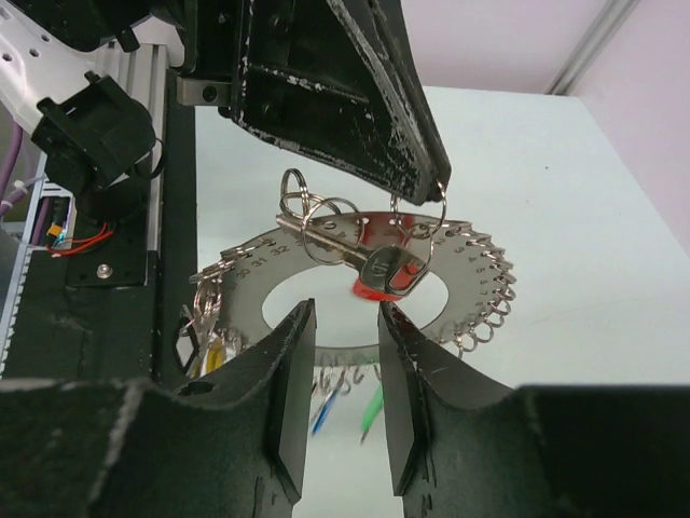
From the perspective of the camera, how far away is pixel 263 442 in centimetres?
6.8

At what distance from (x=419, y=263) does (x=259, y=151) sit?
17.74 inches

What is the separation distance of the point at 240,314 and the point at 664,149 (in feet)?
2.451

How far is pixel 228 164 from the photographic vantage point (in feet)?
1.759

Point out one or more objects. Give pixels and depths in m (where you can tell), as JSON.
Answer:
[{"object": "keyring", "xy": [270, 270]}, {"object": "silver key", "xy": [385, 267], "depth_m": 0.158}]

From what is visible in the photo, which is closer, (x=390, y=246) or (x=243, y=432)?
(x=243, y=432)

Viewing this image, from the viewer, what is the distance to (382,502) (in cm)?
36.8

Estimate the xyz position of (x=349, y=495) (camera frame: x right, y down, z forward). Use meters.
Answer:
(0.000, 0.205, 0.366)

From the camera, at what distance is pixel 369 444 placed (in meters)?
0.392

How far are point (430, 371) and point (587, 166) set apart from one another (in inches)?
29.13

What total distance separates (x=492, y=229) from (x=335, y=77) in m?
0.476

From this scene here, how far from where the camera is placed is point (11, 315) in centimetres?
38.1

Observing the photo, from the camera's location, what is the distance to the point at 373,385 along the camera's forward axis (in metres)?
0.424

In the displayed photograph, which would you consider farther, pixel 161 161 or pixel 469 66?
pixel 469 66

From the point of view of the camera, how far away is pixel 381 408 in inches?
16.25

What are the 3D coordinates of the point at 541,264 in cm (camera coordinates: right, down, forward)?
(25.7, 0.5, 56.2)

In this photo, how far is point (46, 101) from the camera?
32.5cm

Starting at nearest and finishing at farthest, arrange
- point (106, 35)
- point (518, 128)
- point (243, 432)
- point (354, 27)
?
point (243, 432)
point (354, 27)
point (106, 35)
point (518, 128)
